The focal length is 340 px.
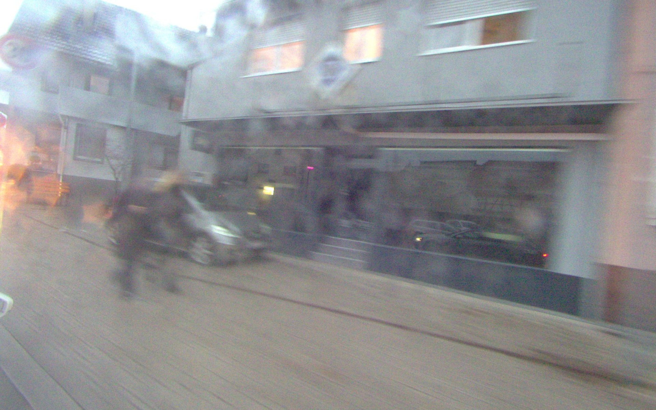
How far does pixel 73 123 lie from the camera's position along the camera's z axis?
1503 cm

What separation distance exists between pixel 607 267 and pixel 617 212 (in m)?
0.89

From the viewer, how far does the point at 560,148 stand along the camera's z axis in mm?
6015

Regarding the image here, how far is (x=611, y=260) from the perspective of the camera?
5564 millimetres

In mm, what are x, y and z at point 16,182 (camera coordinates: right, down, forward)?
(-14242, -1395, 15347)

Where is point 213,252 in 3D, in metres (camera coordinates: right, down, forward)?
(-2.18, 0.70, 6.35)

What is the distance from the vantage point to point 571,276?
19.0 feet

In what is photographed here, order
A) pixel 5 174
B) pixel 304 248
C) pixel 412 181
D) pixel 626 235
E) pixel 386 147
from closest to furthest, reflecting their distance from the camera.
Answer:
pixel 626 235
pixel 386 147
pixel 304 248
pixel 412 181
pixel 5 174

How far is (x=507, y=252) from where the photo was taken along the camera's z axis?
6.29m

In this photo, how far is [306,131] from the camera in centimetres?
848

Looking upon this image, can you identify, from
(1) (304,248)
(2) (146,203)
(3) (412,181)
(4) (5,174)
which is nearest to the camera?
(2) (146,203)

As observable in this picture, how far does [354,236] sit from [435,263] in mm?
2275

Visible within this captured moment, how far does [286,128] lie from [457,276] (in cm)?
536

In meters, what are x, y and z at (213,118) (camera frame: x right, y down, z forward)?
(-2.96, -2.36, 8.60)

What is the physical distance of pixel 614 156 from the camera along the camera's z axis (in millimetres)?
5561

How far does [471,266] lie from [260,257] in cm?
422

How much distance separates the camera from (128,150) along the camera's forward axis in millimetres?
13417

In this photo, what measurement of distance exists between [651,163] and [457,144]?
2971mm

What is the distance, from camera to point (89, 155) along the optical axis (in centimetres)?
1558

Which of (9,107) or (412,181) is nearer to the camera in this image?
(412,181)

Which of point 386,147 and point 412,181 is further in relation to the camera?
point 412,181

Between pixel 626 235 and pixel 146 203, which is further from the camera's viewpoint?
pixel 626 235

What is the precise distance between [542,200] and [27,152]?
21168mm
